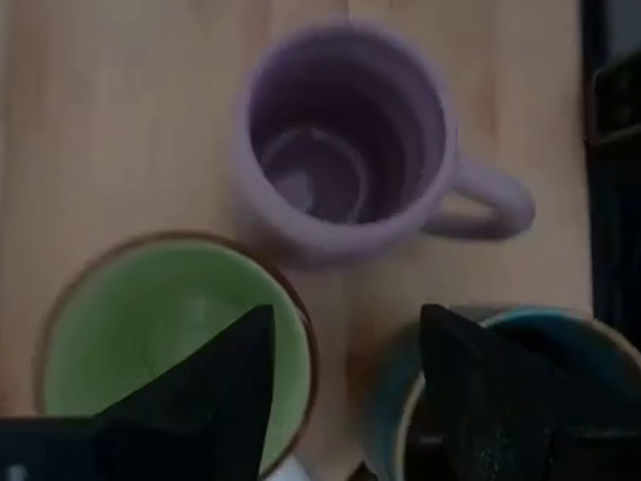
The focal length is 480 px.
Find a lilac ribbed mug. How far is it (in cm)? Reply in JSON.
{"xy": [351, 166], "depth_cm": 25.8}
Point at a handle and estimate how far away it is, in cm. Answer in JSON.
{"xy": [482, 183], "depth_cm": 18.1}
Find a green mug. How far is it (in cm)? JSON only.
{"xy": [159, 294], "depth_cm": 16.5}
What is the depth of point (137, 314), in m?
0.164
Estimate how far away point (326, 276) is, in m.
0.268
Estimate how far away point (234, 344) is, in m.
0.082
